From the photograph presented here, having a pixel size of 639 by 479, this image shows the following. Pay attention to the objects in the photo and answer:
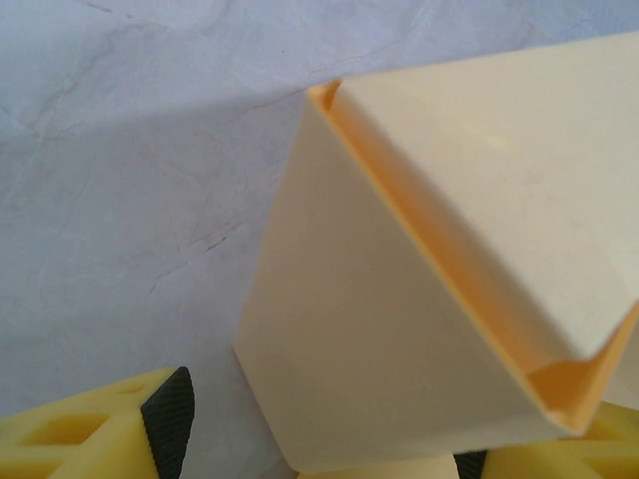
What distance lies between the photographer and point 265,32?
189mm

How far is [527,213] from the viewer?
0.137ft

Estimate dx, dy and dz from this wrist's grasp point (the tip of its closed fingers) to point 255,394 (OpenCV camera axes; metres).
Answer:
(-0.019, 0.013, 0.028)

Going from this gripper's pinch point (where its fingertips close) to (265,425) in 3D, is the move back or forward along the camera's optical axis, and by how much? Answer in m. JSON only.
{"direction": "forward", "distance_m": 0.028}

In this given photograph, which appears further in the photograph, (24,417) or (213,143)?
(213,143)

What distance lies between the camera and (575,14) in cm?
31.4

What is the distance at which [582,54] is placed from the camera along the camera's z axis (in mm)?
66

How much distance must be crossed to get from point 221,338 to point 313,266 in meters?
0.076

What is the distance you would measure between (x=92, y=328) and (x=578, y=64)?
0.438 feet

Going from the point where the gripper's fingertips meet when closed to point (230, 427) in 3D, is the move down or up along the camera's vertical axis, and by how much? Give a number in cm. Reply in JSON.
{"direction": "down", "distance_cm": 2.1}

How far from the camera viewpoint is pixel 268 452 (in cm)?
11.8

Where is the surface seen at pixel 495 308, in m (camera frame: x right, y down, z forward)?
(0.018, 0.007, 0.039)

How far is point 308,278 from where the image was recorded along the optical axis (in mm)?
65

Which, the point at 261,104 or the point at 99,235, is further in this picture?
the point at 261,104

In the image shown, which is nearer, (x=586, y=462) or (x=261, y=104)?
(x=586, y=462)

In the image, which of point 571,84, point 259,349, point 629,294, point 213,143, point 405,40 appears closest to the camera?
point 629,294

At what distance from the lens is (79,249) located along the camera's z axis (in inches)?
4.86

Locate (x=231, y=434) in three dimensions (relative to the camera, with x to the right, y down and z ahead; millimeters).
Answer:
(-25, 58, 117)

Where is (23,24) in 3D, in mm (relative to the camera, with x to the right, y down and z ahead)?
(-111, -82, 148)

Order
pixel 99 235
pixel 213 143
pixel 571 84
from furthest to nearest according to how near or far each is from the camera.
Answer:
pixel 213 143, pixel 99 235, pixel 571 84

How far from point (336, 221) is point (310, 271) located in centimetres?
1.4

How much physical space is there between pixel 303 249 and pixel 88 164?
0.355 feet

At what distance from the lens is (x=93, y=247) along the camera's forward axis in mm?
125

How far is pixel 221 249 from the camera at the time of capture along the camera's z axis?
0.139 meters

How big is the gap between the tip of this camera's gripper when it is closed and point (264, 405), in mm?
32
